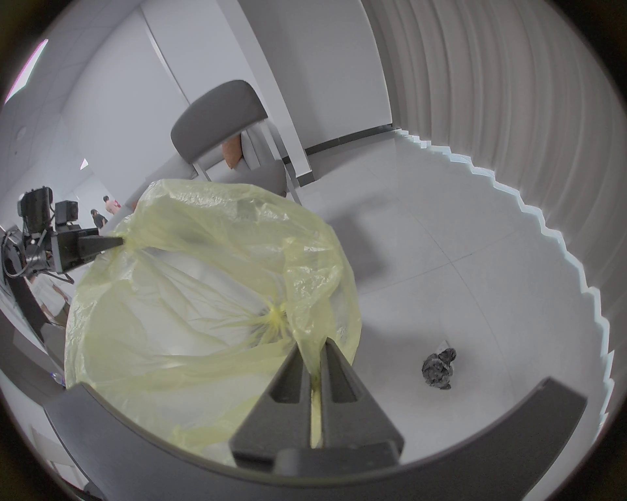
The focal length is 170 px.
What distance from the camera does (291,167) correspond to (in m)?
1.707

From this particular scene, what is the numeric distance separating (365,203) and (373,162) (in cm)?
57.8

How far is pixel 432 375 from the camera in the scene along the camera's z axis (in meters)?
0.293

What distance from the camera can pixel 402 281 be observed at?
59.5 centimetres

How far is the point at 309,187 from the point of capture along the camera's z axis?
1.291m

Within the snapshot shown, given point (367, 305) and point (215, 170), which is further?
point (215, 170)

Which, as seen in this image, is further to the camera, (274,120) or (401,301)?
(274,120)

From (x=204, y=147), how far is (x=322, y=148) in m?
1.561

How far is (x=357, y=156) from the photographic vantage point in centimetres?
142.3

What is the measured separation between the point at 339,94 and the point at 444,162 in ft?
4.061

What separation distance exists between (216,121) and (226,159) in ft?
2.074

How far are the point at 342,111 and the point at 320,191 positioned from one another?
1122 millimetres

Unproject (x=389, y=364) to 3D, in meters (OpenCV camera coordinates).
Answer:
(0.233, 0.353, 0.437)

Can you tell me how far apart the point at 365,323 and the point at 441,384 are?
1.003ft

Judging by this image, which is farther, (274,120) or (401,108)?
(401,108)

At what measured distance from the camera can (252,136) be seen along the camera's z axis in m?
0.981

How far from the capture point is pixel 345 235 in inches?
33.17

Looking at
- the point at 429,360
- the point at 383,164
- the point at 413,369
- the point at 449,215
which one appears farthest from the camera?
the point at 383,164

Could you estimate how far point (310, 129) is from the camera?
5.251 feet

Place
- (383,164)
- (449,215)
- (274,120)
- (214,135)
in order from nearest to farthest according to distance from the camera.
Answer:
(214,135)
(449,215)
(274,120)
(383,164)

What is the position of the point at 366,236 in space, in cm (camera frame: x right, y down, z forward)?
(25.2, -7.1, 79.4)

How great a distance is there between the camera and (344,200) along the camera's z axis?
104.0 centimetres

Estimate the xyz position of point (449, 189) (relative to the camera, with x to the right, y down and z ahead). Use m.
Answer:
(0.809, -0.369, 0.807)
